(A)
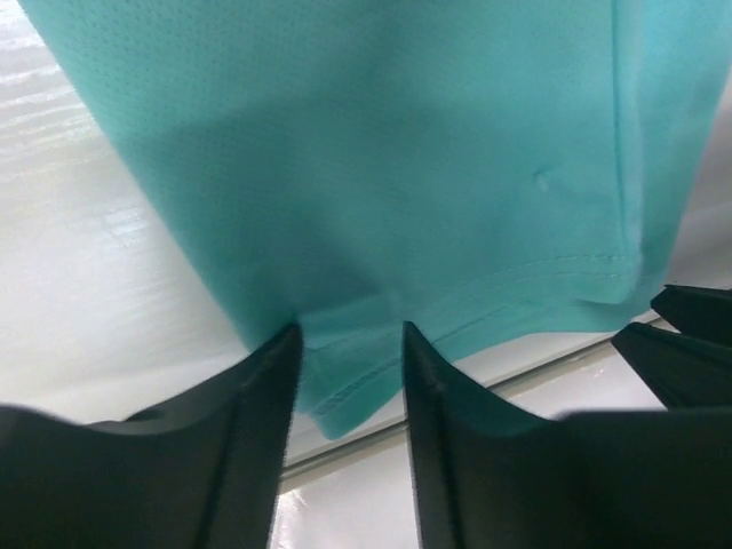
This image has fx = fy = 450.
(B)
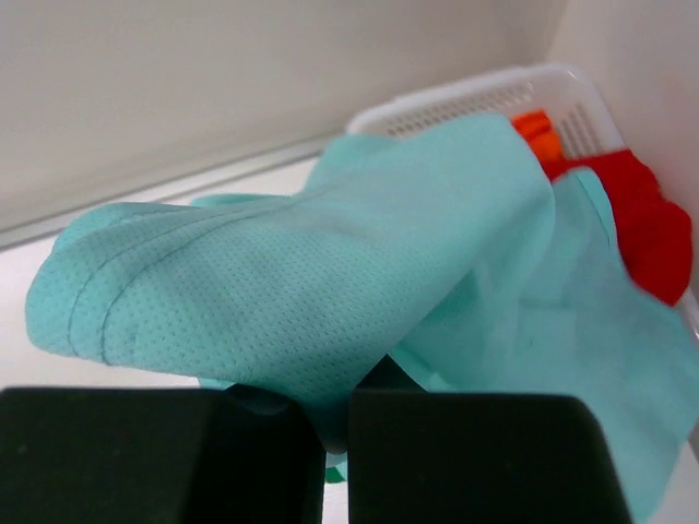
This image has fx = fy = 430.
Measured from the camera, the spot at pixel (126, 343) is 83 millimeters away.
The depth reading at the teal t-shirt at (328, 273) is 104 millimeters.
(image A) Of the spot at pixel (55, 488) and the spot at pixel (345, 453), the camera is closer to the spot at pixel (55, 488).
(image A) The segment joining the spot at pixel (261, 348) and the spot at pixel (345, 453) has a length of 100 millimeters.
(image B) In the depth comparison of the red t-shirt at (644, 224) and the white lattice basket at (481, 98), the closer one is the red t-shirt.
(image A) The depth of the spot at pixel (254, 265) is 125 millimeters.
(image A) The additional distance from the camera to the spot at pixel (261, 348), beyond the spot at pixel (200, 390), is 29 millimeters.
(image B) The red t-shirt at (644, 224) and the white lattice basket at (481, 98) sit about 209 millimeters from each other.
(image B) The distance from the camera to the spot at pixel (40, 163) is 499 millimeters.
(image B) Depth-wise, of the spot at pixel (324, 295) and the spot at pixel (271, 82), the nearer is the spot at pixel (324, 295).
